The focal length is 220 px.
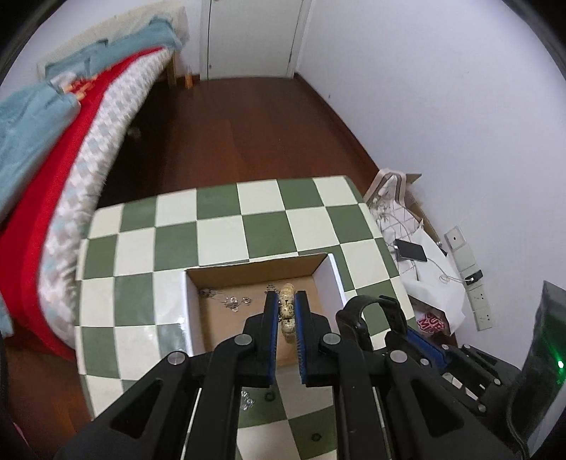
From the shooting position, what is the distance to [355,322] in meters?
0.131

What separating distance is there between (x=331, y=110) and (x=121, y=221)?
61.87 inches

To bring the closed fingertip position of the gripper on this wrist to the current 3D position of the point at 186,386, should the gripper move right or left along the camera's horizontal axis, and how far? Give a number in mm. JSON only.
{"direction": "left", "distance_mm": 32}

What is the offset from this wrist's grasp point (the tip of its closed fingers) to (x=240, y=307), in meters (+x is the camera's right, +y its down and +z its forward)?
(-0.061, 0.057, 0.153)

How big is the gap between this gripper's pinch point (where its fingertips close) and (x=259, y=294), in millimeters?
176

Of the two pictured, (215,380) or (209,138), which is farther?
(209,138)

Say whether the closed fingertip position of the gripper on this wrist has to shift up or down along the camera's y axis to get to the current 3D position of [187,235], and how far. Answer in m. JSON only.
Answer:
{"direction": "up", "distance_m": 0.043}

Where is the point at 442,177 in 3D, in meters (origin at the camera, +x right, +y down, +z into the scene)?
(0.656, -0.264, 0.701)

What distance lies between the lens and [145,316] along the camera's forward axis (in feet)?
0.819

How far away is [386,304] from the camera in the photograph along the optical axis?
0.152m

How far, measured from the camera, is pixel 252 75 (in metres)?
1.686

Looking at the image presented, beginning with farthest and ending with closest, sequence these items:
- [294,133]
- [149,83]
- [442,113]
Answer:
[294,133], [149,83], [442,113]

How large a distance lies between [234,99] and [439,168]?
148.4 centimetres

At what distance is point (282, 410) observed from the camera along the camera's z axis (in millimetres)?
223

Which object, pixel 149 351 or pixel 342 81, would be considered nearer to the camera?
pixel 149 351

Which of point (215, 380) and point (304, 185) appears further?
point (304, 185)

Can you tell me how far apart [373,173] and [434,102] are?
0.578 meters

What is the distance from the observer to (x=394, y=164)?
3.167ft

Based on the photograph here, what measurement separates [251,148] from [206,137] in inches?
11.51

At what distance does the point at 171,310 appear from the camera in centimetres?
26.3

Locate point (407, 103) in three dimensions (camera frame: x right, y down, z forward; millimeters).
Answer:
(582, -652, 756)

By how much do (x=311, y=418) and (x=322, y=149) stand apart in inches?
50.76

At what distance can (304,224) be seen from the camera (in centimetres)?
37.0

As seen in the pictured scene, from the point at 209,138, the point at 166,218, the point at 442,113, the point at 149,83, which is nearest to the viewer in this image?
the point at 166,218

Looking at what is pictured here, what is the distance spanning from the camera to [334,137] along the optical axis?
1327mm

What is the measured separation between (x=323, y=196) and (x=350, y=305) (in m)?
0.297

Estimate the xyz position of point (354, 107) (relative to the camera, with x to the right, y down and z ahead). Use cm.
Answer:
(44.5, -84.8, 114.4)
